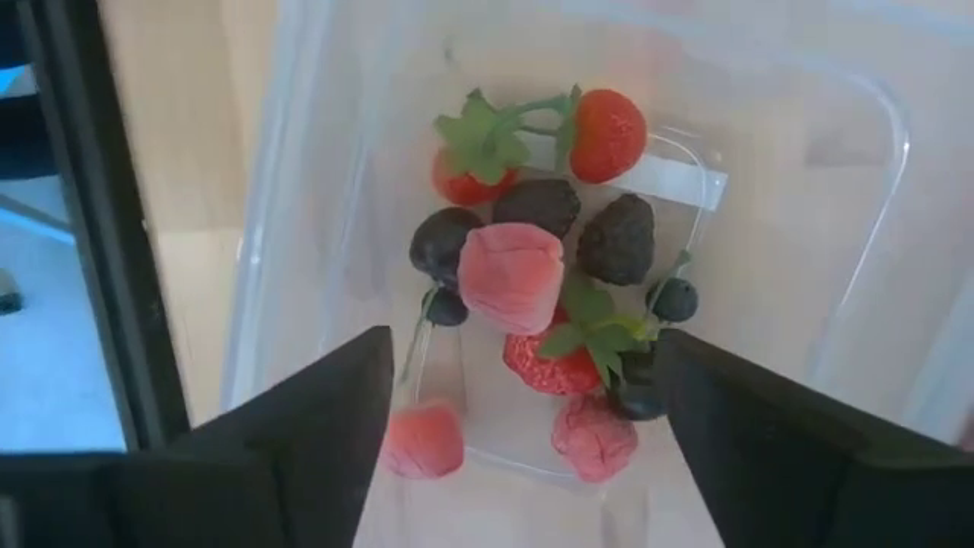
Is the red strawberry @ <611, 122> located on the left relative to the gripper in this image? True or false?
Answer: false
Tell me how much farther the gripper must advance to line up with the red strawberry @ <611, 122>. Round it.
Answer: About 2 inches, forward only.
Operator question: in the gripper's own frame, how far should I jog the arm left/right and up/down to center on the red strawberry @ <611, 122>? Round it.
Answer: It's 1 inch to the right and 2 inches up.
